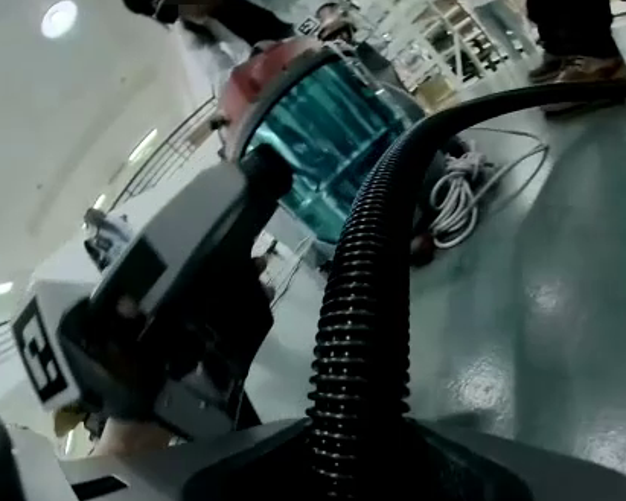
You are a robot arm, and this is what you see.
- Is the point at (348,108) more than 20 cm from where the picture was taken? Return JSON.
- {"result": true}
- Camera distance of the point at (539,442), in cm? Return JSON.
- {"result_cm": 6.8}
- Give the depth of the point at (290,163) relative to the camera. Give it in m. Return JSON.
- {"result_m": 0.388}
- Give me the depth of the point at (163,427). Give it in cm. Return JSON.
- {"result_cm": 11.0}
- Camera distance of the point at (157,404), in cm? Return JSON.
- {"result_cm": 10.9}
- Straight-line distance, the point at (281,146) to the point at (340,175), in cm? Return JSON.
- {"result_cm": 10.5}
